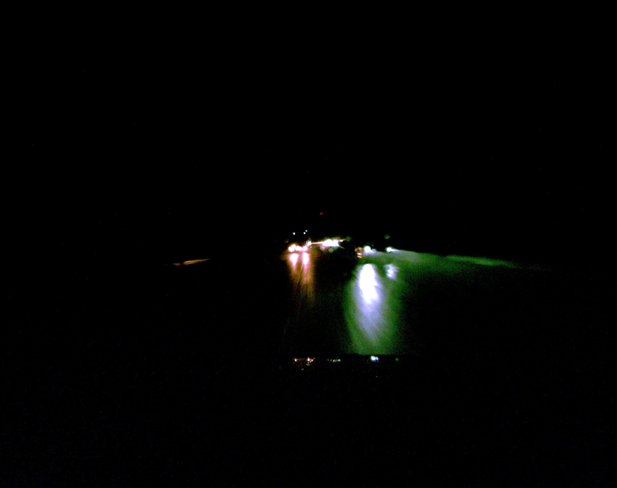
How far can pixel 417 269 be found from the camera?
1250cm

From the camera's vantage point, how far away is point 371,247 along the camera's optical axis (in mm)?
20161

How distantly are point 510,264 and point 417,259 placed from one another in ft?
24.7

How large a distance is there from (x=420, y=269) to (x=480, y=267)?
9.12ft

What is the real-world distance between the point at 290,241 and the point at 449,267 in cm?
4170

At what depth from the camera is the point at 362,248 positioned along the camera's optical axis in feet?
65.8

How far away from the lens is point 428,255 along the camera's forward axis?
15241mm

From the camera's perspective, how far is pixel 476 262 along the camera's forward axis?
10715 millimetres

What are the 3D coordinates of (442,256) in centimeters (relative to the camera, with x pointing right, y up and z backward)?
(839, -61, -1373)

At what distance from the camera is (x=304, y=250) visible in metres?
37.7

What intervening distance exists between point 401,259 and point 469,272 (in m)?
8.59

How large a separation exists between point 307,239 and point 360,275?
27364 millimetres

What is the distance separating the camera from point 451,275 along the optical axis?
10.3m

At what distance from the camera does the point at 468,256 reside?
37.4ft

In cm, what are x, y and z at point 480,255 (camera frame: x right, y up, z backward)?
(845, -46, -1071)

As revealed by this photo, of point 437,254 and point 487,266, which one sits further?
point 437,254

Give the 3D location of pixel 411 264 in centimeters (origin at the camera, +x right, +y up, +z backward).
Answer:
(729, -130, -1554)

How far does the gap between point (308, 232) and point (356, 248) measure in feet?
71.6

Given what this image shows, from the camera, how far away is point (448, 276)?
997cm

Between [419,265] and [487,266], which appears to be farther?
[419,265]
